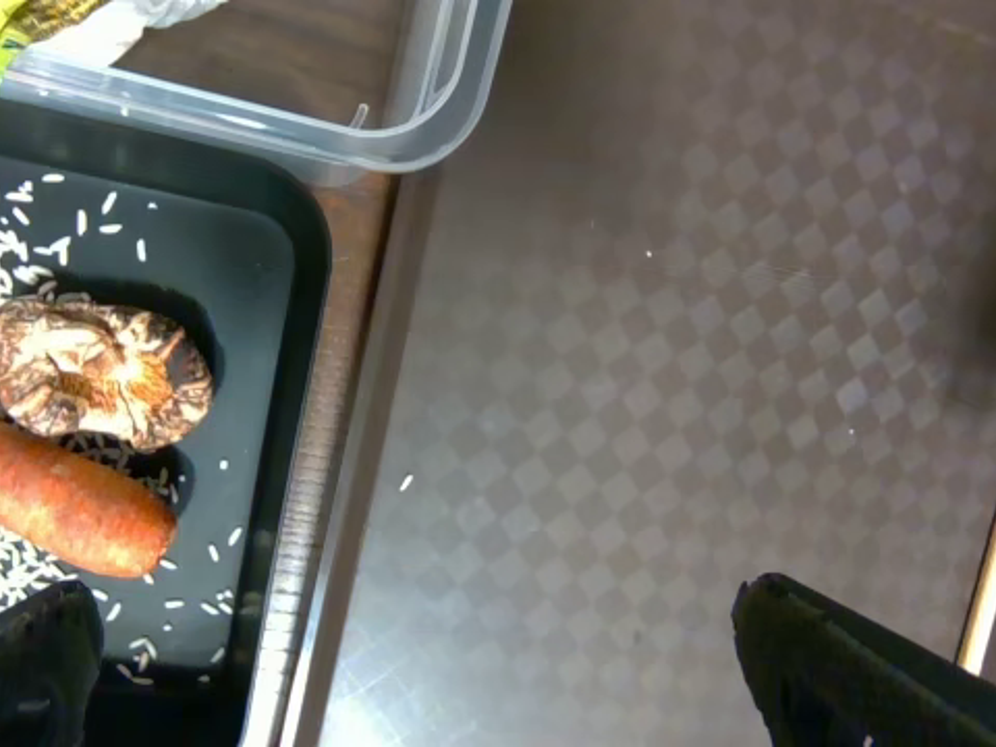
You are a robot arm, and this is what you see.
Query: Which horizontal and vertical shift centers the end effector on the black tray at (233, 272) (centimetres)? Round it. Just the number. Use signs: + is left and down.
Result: +6, -1
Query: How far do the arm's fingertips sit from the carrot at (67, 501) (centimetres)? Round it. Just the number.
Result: 14
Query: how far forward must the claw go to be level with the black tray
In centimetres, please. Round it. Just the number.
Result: 14
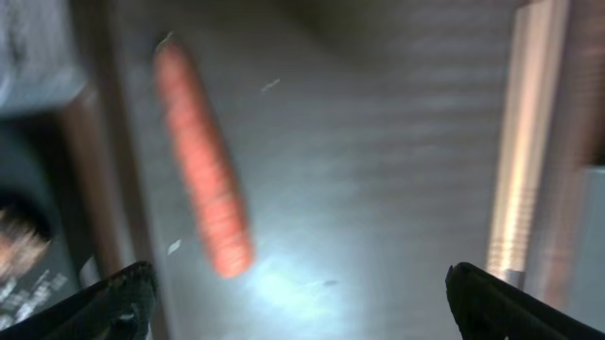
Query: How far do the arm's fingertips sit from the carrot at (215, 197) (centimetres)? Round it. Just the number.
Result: 9
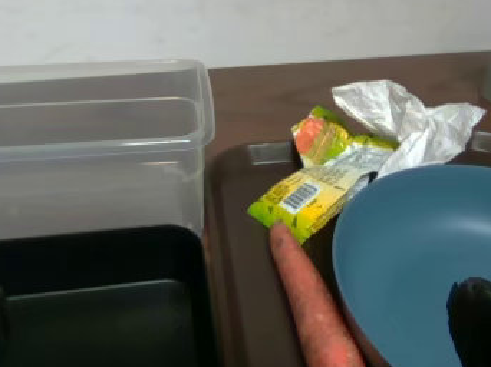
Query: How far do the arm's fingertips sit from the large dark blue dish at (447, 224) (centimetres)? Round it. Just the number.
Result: 28
